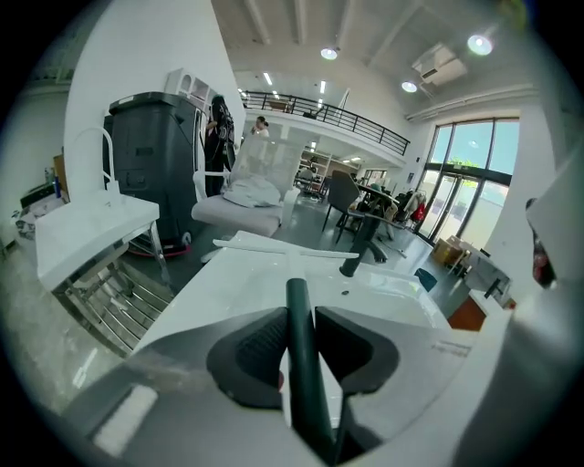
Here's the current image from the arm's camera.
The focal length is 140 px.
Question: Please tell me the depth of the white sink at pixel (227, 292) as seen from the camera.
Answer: 249 mm

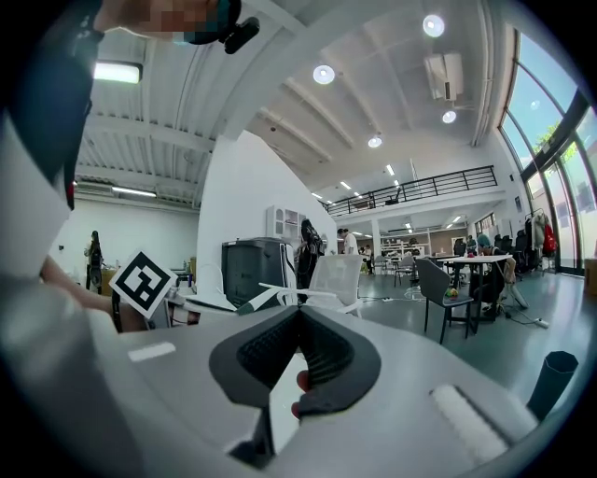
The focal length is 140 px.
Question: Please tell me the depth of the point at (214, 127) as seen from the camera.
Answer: 1451 mm

